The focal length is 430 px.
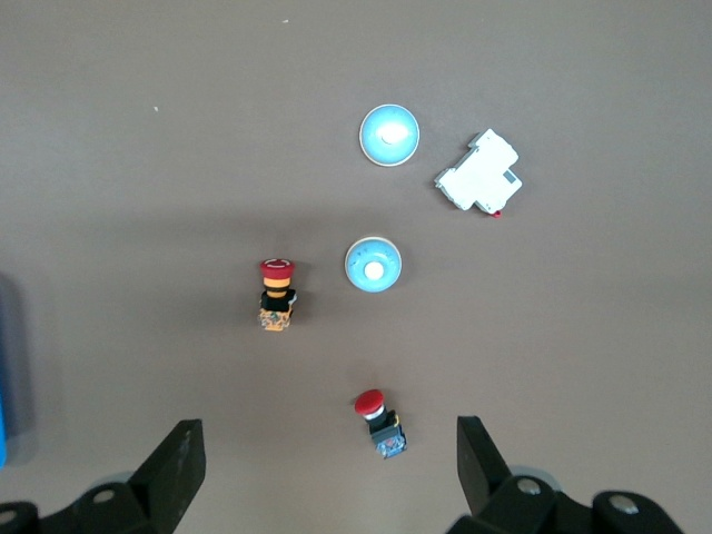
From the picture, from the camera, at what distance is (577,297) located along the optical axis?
1.653ft

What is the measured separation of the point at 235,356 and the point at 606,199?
0.469 m

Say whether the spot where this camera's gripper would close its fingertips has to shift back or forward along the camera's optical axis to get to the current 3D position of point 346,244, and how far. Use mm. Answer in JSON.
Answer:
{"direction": "forward", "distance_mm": 332}

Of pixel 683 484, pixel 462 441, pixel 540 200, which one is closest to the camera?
pixel 462 441

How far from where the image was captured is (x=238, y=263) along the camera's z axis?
50.0 cm

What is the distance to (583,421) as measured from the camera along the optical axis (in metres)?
0.539

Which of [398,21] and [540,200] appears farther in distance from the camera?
[540,200]

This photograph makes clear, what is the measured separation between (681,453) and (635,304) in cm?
21.7

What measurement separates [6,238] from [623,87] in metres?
0.711

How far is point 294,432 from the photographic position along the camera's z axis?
0.547 metres

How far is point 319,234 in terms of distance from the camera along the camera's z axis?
1.618 ft

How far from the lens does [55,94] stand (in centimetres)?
46.2

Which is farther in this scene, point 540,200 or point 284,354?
point 284,354

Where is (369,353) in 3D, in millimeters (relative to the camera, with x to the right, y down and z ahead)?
(14, 102, 523)

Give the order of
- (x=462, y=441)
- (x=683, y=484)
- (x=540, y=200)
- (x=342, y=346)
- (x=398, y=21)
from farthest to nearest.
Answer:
(x=683, y=484) → (x=342, y=346) → (x=540, y=200) → (x=398, y=21) → (x=462, y=441)

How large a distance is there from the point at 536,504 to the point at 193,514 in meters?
0.614

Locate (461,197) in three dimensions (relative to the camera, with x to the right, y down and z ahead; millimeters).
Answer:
(107, -74, 448)

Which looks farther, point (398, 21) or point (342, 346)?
point (342, 346)

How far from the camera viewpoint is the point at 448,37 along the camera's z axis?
1.462 ft

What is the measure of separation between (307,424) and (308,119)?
368 millimetres

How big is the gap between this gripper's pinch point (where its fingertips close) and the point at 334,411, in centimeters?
39.5

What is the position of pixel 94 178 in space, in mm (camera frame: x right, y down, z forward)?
(-298, -102, 481)

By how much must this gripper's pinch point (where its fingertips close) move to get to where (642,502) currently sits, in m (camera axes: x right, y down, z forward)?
(0.074, -0.008, -0.069)

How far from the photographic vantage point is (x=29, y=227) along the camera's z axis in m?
0.494

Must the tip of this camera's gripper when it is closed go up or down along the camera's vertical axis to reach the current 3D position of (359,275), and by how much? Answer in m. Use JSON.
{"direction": "up", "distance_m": 0.053}

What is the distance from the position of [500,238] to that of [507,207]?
0.036 m

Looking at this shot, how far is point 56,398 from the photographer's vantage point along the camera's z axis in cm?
54.2
